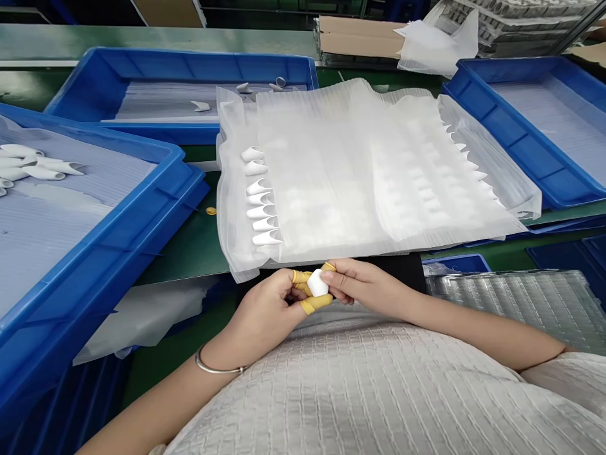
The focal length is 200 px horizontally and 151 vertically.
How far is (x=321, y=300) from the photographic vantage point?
0.743ft

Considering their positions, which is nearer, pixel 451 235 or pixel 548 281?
pixel 451 235

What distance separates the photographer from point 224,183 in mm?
297

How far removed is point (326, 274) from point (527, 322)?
732 millimetres

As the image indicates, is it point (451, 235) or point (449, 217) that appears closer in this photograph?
point (451, 235)

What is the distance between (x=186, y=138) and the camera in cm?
50.7

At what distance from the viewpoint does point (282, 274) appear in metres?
0.227

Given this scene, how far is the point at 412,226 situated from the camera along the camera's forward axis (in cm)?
26.6

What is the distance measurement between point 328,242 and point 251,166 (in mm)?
205

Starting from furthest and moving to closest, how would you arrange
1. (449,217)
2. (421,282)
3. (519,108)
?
(519,108), (421,282), (449,217)

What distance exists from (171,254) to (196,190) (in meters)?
0.172

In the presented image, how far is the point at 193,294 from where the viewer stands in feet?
2.482

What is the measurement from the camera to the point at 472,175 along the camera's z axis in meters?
0.308

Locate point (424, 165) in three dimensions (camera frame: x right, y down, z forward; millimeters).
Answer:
(214, -145, 320)

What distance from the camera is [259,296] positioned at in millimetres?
213

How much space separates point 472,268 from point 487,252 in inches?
19.26

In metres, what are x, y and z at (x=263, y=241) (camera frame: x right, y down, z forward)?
(-0.052, 0.025, 0.283)

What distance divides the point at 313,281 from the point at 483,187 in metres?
0.353

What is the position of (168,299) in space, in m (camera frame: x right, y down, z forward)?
(-0.464, 0.334, 0.765)

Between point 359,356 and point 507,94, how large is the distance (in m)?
0.995

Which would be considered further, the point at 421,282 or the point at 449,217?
the point at 421,282

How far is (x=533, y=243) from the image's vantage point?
110.7 centimetres

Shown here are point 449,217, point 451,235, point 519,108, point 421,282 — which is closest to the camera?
point 451,235
